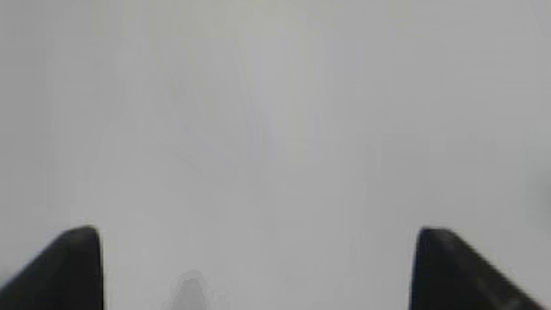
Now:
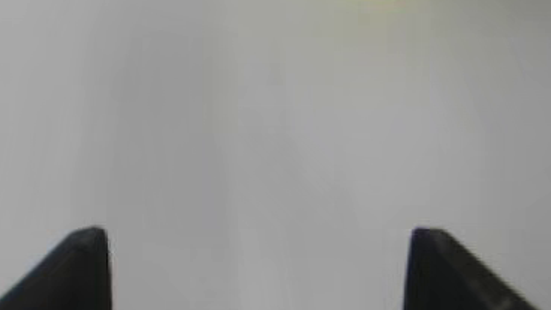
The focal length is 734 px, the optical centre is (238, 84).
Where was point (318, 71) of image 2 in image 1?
[196, 0]
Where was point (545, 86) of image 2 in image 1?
out of view
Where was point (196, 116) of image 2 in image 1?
[72, 66]
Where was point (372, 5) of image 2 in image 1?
out of view
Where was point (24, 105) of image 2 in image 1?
out of view
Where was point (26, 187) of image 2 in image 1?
out of view
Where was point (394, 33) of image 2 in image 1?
out of view
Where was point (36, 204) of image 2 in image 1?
out of view
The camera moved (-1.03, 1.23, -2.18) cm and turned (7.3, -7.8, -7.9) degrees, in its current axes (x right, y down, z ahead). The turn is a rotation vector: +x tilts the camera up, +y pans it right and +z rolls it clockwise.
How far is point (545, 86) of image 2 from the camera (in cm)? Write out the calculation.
In image 1: out of view, so can't triangulate
Estimated depth ~ 36.7 cm
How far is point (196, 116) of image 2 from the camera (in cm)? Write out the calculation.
In image 1: (72, 66)
Lens distortion: small
With the camera's turn undone = (72, 66) rotated by (-7.3, 7.8, 7.9) degrees = (172, 144)
Disparity in y = 144 - 116 = 28 px
Pixels from centre = 144 - 84 = 60 px
Depth = (focal length * move down - pixels from centre * move ahead) / disparity = (734 * 1.23 - 60 * (-2.18)) / 28 = (902.82 - (-130.8)) / 28 = 1033.62 / 28 = 36.9 cm
